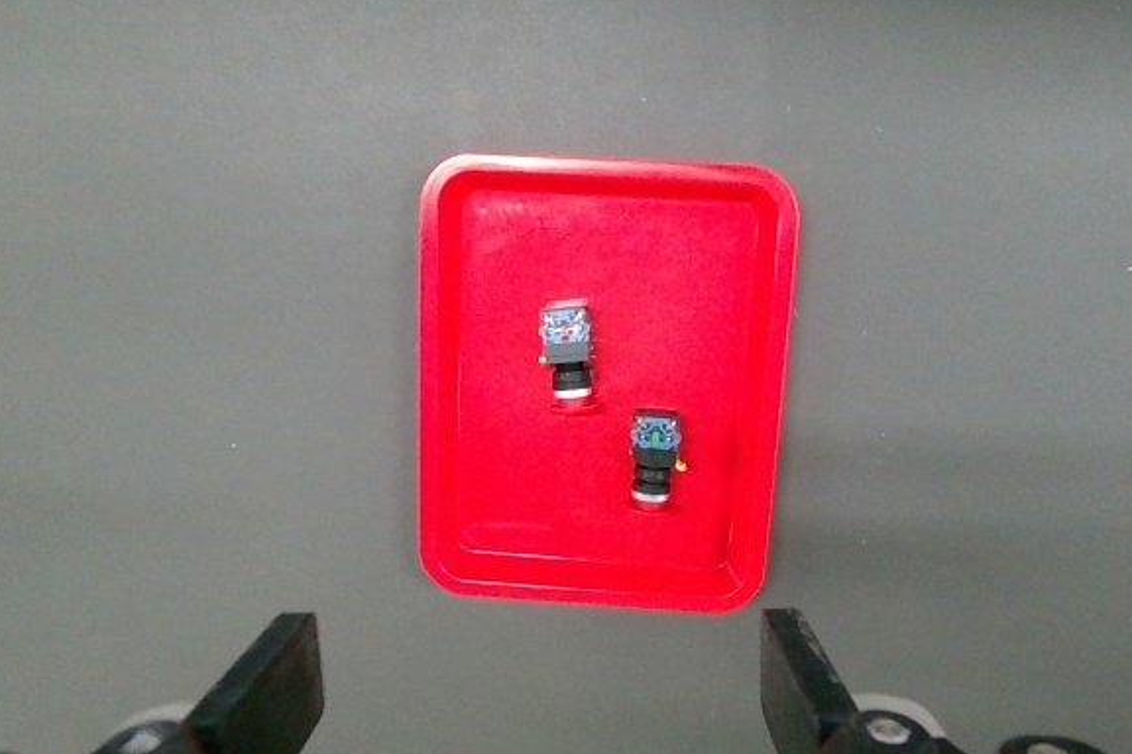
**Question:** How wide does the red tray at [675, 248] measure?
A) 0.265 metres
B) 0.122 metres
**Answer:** A

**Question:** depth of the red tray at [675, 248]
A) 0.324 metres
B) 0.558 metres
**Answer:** B

